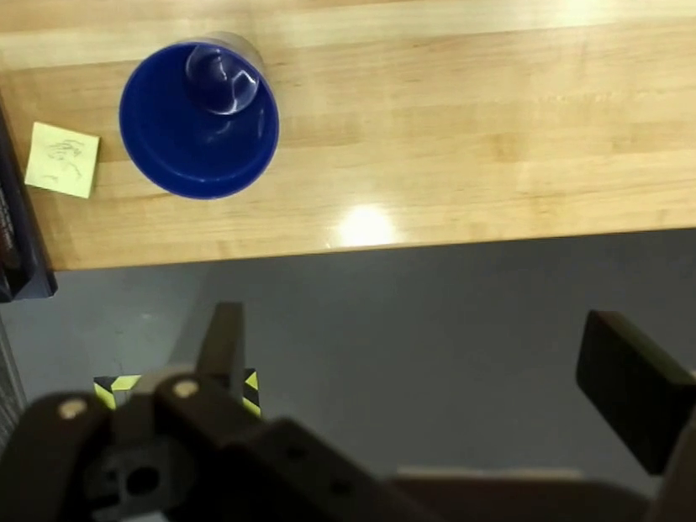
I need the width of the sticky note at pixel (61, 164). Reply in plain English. Edge to edge, the sticky note at pixel (61, 164) spans 2.0 in.
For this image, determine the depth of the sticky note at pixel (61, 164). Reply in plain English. The distance from the camera to the sticky note at pixel (61, 164) is 19.5 in.
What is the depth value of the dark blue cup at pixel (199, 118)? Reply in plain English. Along the camera's viewing axis, the dark blue cup at pixel (199, 118) is 18.2 in out.
